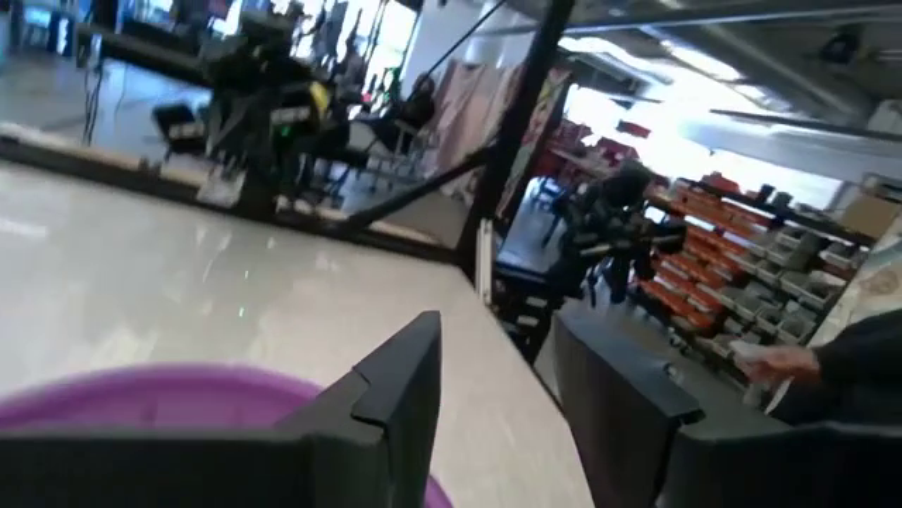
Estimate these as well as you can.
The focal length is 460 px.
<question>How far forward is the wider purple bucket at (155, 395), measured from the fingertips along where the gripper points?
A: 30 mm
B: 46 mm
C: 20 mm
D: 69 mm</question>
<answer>A</answer>
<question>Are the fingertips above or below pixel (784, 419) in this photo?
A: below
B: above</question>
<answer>B</answer>
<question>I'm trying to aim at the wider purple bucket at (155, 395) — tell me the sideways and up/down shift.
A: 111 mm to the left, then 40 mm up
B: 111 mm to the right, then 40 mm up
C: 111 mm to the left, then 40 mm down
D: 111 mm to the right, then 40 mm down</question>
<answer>C</answer>
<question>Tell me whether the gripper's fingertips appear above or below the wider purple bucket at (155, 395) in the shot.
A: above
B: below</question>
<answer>A</answer>
